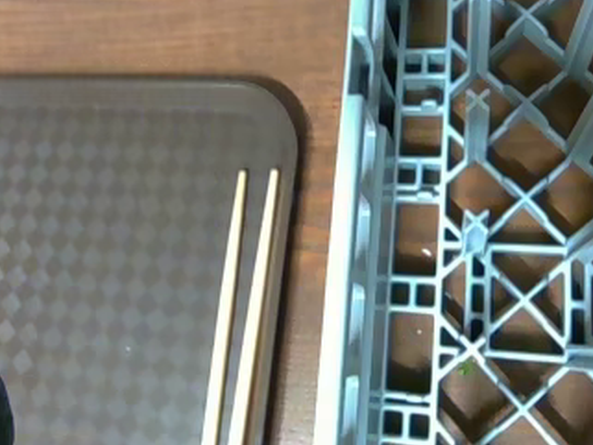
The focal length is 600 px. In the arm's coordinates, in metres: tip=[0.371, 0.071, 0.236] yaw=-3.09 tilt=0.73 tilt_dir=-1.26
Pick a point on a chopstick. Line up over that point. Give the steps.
Chopstick: at (215, 396)
Going straight down, the gripper lands at: (428, 384)
Offset right in the picture ~ -0.121 m
Offset up in the picture ~ -0.008 m
Picture right, in the arm's axes = (cos(yaw), sin(yaw)) = (cos(-3.09), sin(-3.09)) = (-0.999, -0.052)
Picture up, in the arm's axes = (-sin(yaw), cos(yaw)) = (0.052, -0.999)
Move = offset right * picture right + offset up * picture up = -0.121 * (-0.999, -0.052) + (-0.008) * (0.052, -0.999) = (0.120, 0.014) m
Target = tip + move = (0.371, 0.071) + (0.120, 0.014) = (0.491, 0.085) m
Length of the move = sqrt(0.120**2 + 0.014**2) = 0.121 m
Lined up to begin with (within 0.02 m)? 0.121 >= 0.02, so no
